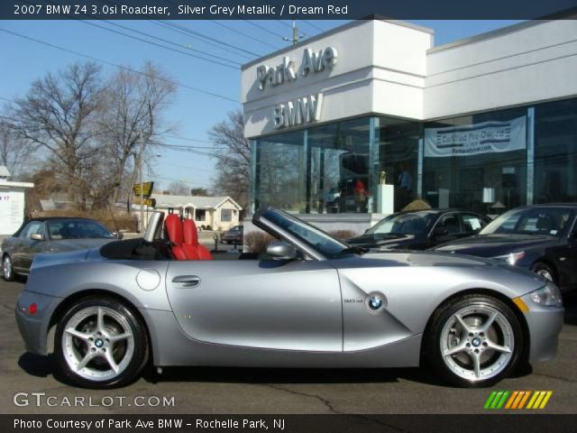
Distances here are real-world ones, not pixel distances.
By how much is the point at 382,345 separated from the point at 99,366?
2.15 meters

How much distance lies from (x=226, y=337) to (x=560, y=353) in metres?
3.23

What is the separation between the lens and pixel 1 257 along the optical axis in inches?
526

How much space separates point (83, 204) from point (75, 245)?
47287 mm

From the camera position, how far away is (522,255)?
7.75 meters

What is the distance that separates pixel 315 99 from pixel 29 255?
1063cm

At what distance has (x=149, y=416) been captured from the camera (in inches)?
155

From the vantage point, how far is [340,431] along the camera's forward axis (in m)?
3.63

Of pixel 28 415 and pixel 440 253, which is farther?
pixel 440 253

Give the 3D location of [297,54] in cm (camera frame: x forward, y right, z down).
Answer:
(2000, 32, -543)

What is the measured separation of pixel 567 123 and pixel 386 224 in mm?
6304

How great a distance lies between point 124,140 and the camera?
183 feet

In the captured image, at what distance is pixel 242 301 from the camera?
4332 millimetres

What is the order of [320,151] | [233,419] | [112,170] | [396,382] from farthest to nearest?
1. [112,170]
2. [320,151]
3. [396,382]
4. [233,419]

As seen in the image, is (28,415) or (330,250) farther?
(330,250)

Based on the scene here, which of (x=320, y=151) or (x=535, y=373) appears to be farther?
(x=320, y=151)

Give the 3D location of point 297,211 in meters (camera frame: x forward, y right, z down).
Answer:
(20.53, 0.33, -0.17)

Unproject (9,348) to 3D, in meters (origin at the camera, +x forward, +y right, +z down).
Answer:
(5.95, -2.79, 1.32)

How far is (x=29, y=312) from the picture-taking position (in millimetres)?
4648

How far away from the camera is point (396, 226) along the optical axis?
1155cm

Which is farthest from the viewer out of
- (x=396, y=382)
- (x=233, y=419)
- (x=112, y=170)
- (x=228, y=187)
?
(x=228, y=187)

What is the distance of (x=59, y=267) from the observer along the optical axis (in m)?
4.71

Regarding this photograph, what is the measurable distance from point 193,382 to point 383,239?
677 centimetres
